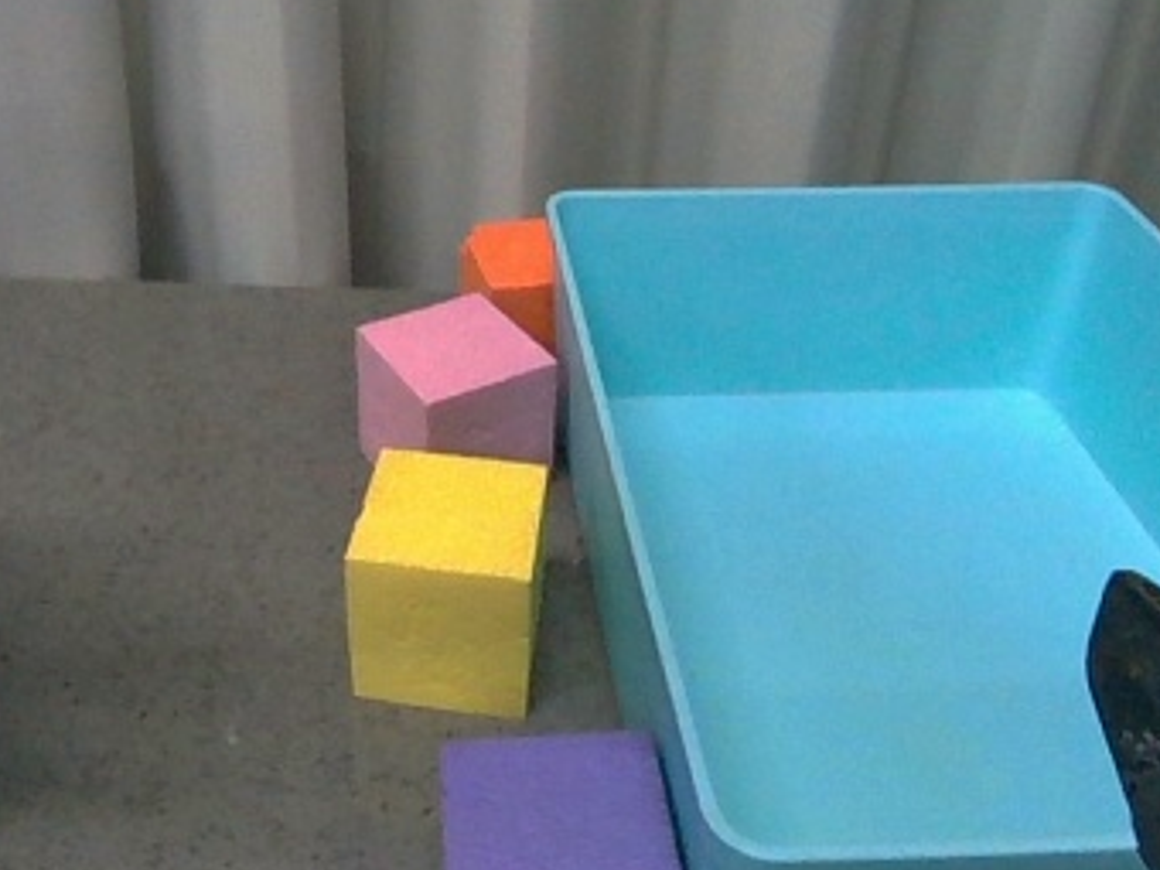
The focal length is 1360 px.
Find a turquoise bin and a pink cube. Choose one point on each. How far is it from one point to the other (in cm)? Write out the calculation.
Turquoise bin: pixel (881, 424), depth ≈ 59.1 cm
Pink cube: pixel (448, 380), depth ≈ 51.1 cm
Difference across the image ≈ 19.3 cm
Depth difference = 59.1 − 51.1 = 8.0 cm
Straight-line distance = √(difference across the image² + depth difference²) = √(19.3² + 8.0²) = 20.9 cm
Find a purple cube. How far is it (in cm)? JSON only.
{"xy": [564, 864], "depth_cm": 33.4}
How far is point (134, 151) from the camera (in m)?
0.709
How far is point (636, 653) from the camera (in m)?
0.390
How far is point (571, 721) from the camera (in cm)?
45.0
